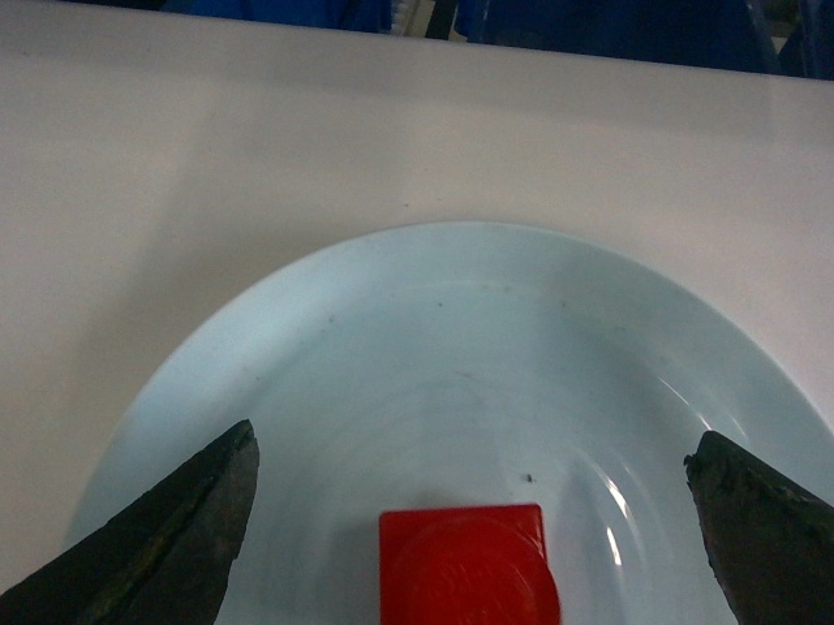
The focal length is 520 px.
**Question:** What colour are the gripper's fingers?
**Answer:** The gripper's fingers are very dark, close to black.

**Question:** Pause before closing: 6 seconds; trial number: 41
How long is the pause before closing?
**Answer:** The pause before closing is 6 seconds.

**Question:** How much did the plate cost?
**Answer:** Can't tell from the photo

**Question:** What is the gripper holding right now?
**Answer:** Nothing, its fingers are apart

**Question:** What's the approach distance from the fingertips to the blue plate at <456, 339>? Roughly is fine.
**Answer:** Approx. 2 in.

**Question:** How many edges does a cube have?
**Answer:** Twelve edges

